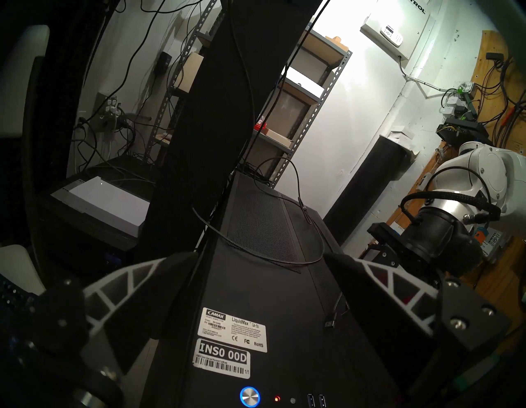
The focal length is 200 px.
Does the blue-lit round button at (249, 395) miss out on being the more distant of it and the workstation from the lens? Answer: yes
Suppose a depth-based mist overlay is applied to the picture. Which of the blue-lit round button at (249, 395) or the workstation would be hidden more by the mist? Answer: the workstation
